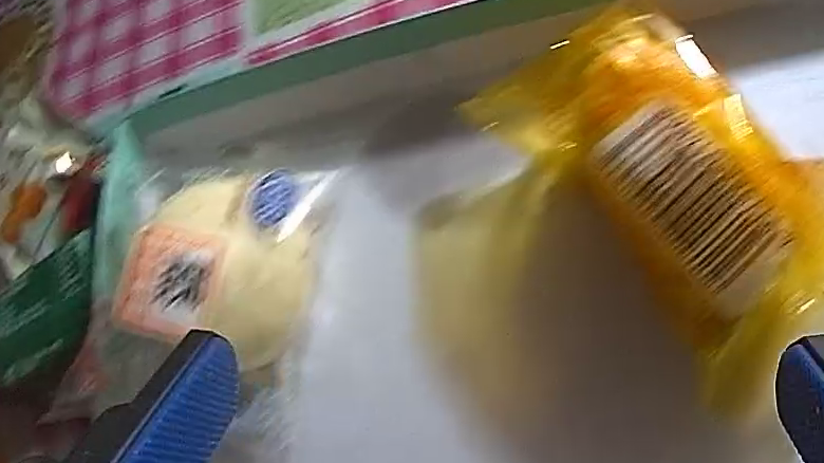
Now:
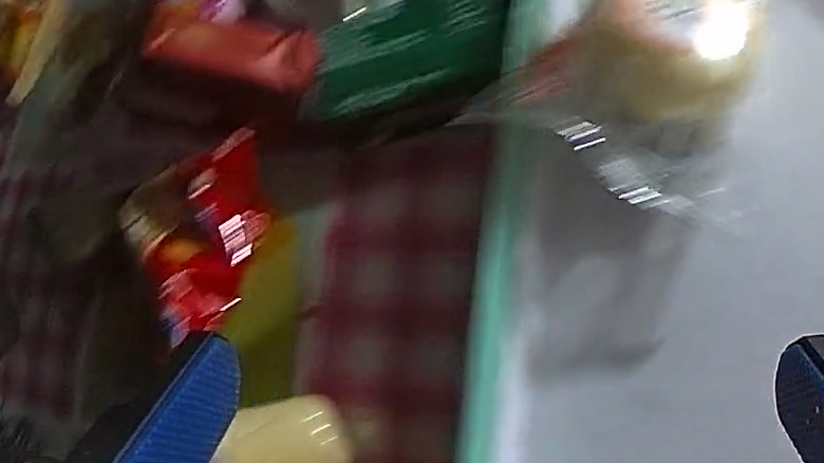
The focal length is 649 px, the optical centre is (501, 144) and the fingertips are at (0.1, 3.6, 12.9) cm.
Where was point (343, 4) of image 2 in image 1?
[6, 264]
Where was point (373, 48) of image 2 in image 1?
[16, 318]
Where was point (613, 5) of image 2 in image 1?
[126, 296]
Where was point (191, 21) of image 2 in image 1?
out of view
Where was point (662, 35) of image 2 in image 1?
[166, 324]
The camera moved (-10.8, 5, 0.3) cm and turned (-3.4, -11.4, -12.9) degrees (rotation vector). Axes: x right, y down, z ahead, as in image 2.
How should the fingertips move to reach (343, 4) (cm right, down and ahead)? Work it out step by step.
Match in image 1: (6, 264)
Lens distortion: too large to triangulate
Estimated depth ≈ 25.2 cm
Right of the camera ≈ -6.4 cm
Down from the camera ≈ -5.6 cm
Offset = (right, down, depth) - fingertips = (-6.4, -5.6, 25.2) - (0.1, 3.6, 12.9) = (-6.5, -9.2, 12.3) cm
If I closed now, would that point be between the fingertips? no
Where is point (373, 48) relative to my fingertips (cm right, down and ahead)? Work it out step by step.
Match in image 1: (16, 318)
Lens distortion: too large to triangulate
Estimated depth ≈ 22.4 cm
Right of the camera = (x - centre x) × depth / focal length = (373 - 501) × 22.4 / 649 = -4.4 cm
Down from the camera = (y - centre y) × depth / focal length = (48 - 144) × 22.4 / 649 = -3.3 cm
Offset = (right, down, depth) - fingertips = (-4.4, -3.3, 22.4) - (0.1, 3.6, 12.9) = (-4.5, -6.9, 9.5) cm
If I closed now, would that point be between the fingertips? no
